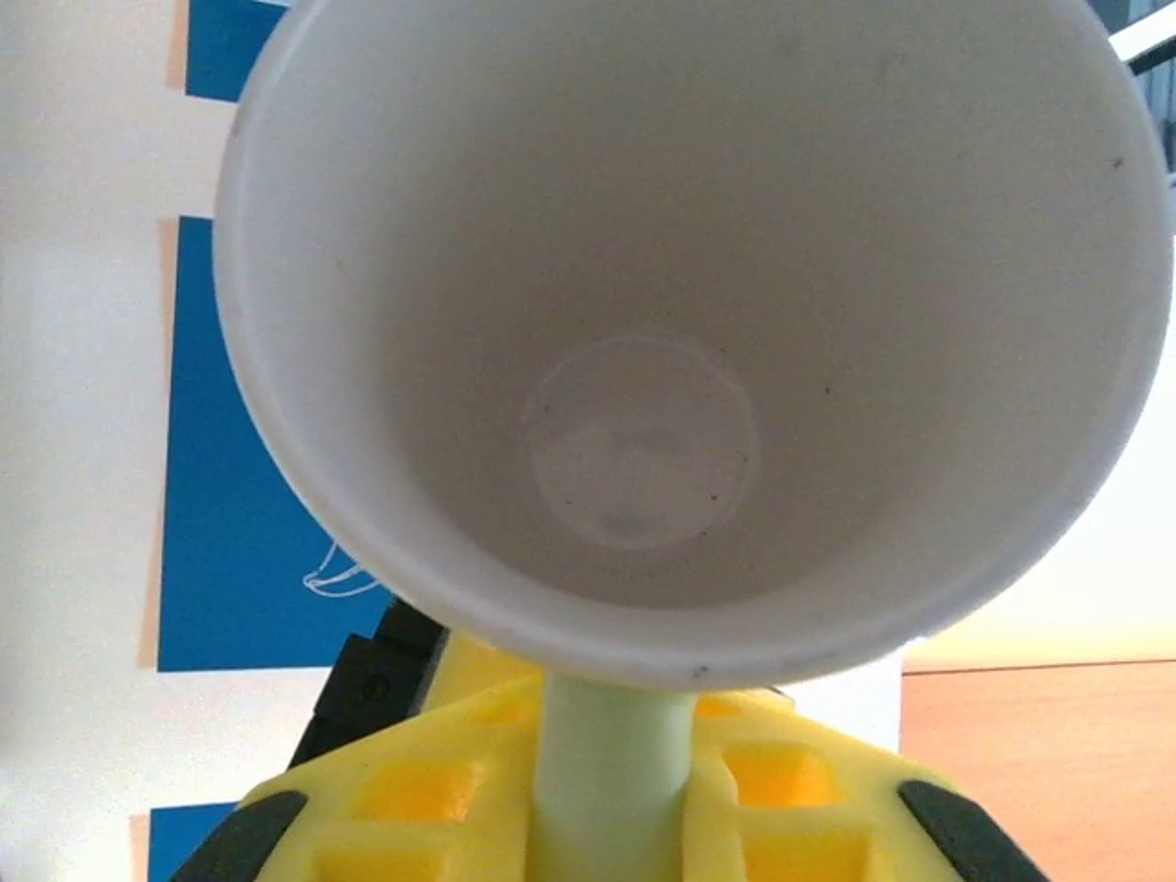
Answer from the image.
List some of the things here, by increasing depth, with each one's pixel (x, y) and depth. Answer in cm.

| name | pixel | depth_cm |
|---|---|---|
| blue poster | [175, 833] | 65.7 |
| blue poster | [225, 37] | 66.4 |
| blue poster | [250, 579] | 67.0 |

